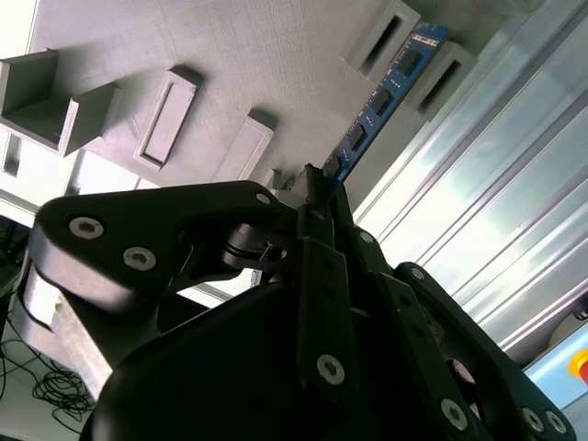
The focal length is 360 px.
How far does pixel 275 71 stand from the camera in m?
0.196

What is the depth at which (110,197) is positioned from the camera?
0.083 m

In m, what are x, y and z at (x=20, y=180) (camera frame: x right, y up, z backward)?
(-0.184, 0.026, -0.243)

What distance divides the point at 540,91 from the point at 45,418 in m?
2.149

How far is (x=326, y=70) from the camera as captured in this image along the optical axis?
0.641ft

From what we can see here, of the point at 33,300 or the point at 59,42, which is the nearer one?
the point at 33,300

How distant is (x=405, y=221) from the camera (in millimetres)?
250

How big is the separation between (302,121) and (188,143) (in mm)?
70

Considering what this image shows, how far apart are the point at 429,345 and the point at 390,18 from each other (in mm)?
145

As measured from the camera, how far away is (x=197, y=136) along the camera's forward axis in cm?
21.6

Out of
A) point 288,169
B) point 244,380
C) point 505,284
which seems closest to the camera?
point 244,380

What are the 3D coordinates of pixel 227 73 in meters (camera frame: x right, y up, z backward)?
(-0.036, 0.079, -0.197)

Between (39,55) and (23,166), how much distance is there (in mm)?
88

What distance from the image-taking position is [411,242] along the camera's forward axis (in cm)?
25.8

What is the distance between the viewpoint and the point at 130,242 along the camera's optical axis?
0.074 m

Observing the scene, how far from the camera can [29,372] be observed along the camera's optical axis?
1492 mm

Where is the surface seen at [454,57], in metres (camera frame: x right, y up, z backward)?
(0.076, 0.076, -0.169)

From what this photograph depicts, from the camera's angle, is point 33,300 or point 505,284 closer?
point 33,300

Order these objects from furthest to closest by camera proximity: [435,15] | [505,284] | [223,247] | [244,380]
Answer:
[505,284]
[435,15]
[223,247]
[244,380]

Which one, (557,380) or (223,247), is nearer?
(223,247)

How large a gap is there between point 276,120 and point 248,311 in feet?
0.504

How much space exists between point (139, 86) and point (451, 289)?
25.8cm

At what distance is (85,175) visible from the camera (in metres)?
0.240
